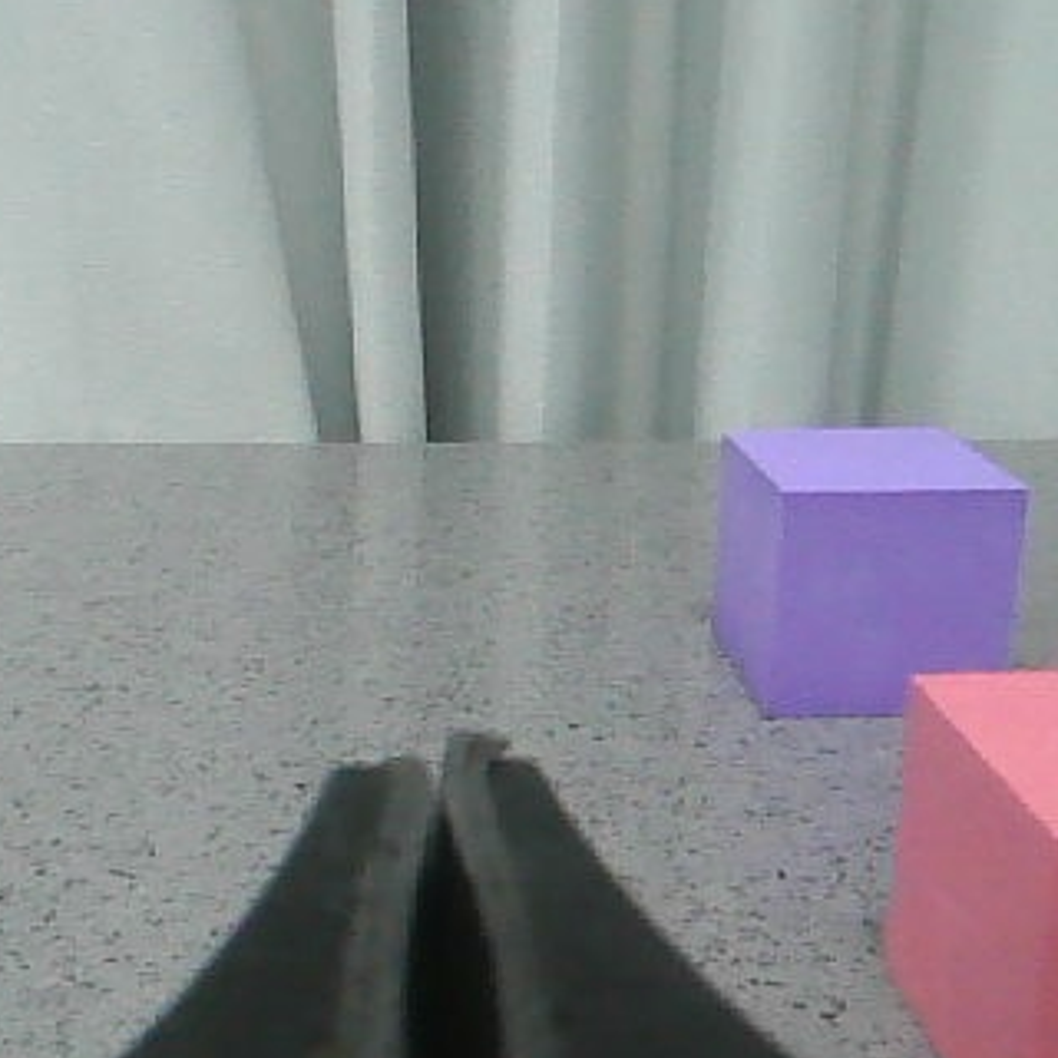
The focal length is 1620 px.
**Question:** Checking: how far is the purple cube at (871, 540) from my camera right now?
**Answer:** About 39.5 cm.

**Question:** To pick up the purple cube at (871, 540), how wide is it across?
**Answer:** 7.9 cm wide.

